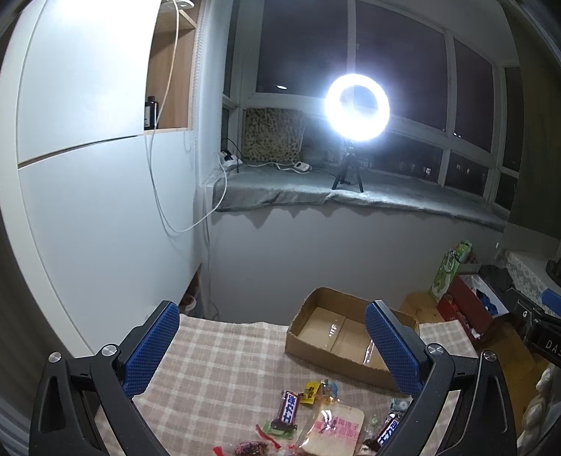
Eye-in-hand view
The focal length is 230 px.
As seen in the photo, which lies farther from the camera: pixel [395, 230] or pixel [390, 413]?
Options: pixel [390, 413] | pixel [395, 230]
pixel [395, 230]
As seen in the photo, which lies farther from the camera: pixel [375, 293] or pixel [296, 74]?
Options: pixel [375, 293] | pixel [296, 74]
pixel [296, 74]
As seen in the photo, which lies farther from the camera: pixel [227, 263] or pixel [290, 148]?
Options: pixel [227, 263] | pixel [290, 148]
pixel [290, 148]
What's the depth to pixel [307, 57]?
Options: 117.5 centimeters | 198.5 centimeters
117.5 centimeters
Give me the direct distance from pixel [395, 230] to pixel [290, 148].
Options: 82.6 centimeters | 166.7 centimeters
82.6 centimeters
